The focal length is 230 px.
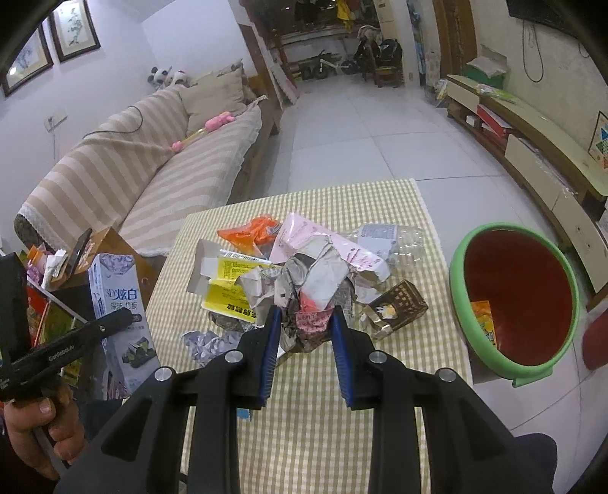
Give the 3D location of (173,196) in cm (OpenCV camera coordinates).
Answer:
(-50.1, -22.8, 77.0)

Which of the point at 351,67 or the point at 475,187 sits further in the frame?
the point at 351,67

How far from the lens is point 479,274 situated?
33.5cm

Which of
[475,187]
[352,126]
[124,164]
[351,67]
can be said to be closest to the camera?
[124,164]

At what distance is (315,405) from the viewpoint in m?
0.228

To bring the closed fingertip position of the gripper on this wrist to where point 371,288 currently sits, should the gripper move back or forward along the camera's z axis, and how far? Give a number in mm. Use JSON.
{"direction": "forward", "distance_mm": 146}

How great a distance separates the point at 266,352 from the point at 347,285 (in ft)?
0.200

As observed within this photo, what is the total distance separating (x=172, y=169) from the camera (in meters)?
0.986

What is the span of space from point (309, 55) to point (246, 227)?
173.46 inches

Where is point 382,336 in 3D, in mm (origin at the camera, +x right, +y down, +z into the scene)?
(89, 91, 244)

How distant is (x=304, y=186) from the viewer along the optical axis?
4.016 ft

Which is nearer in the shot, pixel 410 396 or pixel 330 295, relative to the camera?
pixel 410 396

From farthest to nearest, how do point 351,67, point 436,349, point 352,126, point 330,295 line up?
point 351,67, point 352,126, point 436,349, point 330,295

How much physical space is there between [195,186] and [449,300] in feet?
2.722

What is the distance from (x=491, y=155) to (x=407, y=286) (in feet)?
4.929

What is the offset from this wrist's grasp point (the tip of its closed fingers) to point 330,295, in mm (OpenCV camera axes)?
(13, -16, -9)

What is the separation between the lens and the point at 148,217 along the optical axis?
2.430 ft

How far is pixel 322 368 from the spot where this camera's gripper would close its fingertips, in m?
0.160

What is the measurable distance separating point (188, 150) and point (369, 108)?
1635 millimetres

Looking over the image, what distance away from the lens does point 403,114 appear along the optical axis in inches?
62.54

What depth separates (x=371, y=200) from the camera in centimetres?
40.5

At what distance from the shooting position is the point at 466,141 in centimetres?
118.6

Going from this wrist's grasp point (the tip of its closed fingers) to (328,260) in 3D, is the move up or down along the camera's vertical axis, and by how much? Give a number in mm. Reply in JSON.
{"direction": "up", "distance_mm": 34}

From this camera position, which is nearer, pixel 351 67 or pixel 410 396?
pixel 410 396

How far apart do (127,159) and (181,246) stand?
0.826 metres

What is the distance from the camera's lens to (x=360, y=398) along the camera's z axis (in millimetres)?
64

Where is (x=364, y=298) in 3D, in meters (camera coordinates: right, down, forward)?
(0.074, 0.051, 0.277)
